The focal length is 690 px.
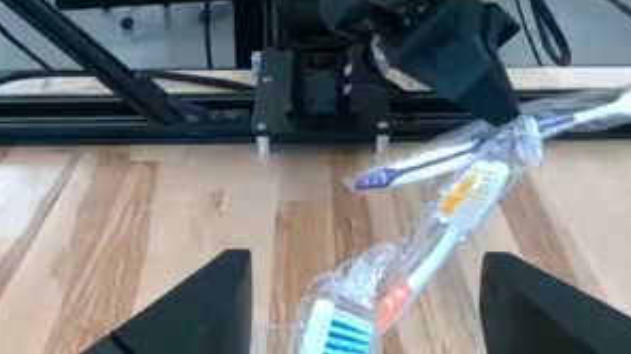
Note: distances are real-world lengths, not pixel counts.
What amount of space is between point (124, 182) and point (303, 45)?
0.192 m

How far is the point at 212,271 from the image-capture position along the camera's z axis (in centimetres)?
9.6

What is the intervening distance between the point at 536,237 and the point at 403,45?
7.96 inches

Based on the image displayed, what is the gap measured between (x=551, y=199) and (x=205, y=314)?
502 millimetres

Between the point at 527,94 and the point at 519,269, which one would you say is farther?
the point at 527,94

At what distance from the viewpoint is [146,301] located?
1.444 feet

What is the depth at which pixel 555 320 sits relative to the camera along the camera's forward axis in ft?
0.262

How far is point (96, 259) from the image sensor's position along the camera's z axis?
47.7 cm

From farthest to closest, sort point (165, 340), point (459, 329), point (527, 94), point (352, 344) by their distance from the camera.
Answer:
1. point (527, 94)
2. point (459, 329)
3. point (352, 344)
4. point (165, 340)

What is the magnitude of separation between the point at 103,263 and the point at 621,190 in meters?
0.402

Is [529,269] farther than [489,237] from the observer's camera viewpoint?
No

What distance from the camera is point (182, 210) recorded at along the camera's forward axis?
1.740ft

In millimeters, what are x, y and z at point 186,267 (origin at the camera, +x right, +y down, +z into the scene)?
(-88, 61, 471)

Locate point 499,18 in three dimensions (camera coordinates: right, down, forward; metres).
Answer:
(0.109, -0.094, 0.408)

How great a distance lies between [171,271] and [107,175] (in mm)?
147

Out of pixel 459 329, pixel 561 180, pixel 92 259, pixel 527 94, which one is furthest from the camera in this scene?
pixel 527 94

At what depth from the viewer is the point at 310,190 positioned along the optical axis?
555mm

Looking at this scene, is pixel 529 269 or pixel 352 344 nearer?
pixel 529 269

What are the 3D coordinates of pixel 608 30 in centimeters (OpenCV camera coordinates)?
(143.9, -71.8, 339.9)

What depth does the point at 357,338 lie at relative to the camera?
165mm

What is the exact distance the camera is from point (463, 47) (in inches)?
14.81

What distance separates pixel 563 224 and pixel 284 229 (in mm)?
206

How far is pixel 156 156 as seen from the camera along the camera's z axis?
23.75 inches
